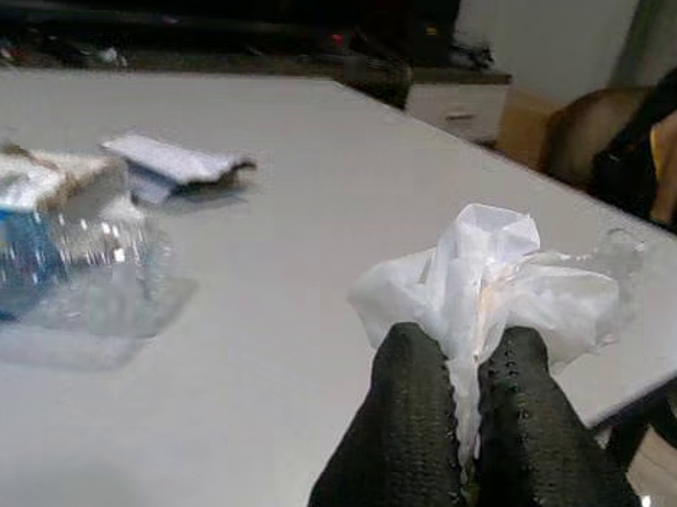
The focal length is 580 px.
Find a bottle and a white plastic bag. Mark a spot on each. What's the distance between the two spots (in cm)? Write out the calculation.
Bottle: pixel (39, 267), depth ≈ 26.1 cm
White plastic bag: pixel (485, 282), depth ≈ 9.7 cm
Offset in the image plane ≈ 18.1 cm
Depth offset = 26.1 − 9.7 = 16.4 cm
Total distance = √(offset in the image plane² + depth offset²) = √(18.1² + 16.4²) = 24.4 cm
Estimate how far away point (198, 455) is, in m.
0.223
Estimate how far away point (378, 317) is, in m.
0.105
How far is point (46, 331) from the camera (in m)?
0.271
